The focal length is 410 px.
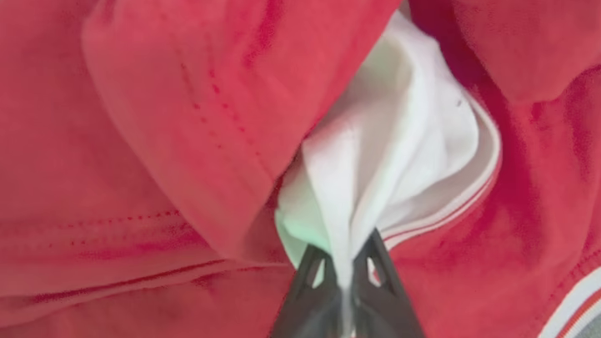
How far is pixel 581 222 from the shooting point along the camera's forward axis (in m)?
0.141

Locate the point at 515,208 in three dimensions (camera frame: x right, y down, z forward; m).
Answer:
(0.078, 0.015, 0.142)

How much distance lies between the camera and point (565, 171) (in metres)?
0.139

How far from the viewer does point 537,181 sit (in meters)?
0.136

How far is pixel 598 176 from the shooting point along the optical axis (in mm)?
142

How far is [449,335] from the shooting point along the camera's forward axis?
0.143m

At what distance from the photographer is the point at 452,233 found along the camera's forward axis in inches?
5.59

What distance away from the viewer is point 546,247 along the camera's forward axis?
0.449 feet

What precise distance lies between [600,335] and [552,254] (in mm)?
104

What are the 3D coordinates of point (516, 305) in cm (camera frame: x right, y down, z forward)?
(8.3, 5.3, 14.9)

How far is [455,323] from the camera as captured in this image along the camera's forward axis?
0.141m

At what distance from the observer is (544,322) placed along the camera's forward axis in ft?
0.505

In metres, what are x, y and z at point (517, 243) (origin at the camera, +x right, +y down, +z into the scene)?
(0.079, 0.027, 0.141)
